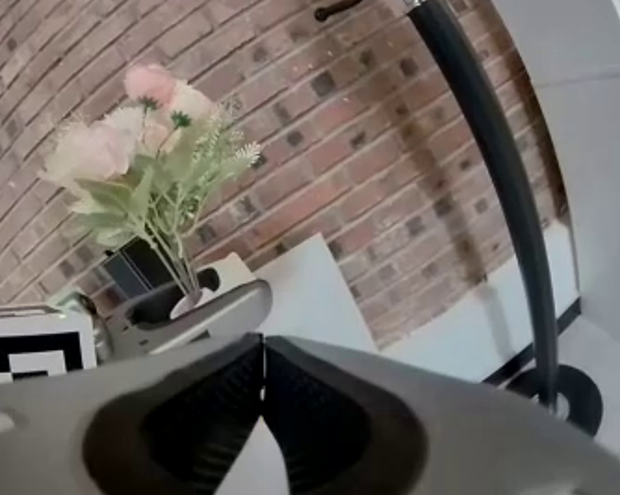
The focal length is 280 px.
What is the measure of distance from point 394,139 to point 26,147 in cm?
81.4

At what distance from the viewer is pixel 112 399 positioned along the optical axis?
2.12 inches

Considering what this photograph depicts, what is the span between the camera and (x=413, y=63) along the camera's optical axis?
49.0 centimetres

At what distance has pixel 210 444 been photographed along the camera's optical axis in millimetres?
78

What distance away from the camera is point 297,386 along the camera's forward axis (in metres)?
0.090

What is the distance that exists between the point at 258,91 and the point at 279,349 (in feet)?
1.627

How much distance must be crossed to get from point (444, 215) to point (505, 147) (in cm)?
30.3

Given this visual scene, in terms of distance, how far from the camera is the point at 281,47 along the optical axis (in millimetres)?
441

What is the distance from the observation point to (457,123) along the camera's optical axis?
548 millimetres

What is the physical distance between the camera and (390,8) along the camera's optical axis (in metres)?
0.443

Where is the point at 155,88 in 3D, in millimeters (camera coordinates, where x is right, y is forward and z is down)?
(-115, 169, -120)

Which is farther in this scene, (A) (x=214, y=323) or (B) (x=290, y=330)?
(B) (x=290, y=330)

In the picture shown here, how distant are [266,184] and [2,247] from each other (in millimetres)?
720

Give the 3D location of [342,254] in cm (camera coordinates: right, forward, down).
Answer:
(6.9, 60.7, 1.6)

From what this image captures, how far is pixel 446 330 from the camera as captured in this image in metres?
0.711

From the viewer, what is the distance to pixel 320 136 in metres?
0.514

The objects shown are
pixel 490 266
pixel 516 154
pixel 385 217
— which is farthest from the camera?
pixel 490 266

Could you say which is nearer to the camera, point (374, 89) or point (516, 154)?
point (516, 154)

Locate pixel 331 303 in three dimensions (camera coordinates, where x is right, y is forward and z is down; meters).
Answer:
(0.026, 0.345, 0.067)

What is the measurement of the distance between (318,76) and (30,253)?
793mm

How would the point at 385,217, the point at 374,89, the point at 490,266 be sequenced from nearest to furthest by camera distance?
the point at 374,89 < the point at 385,217 < the point at 490,266

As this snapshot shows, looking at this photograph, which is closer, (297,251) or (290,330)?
(290,330)

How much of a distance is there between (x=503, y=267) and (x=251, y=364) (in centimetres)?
79.4
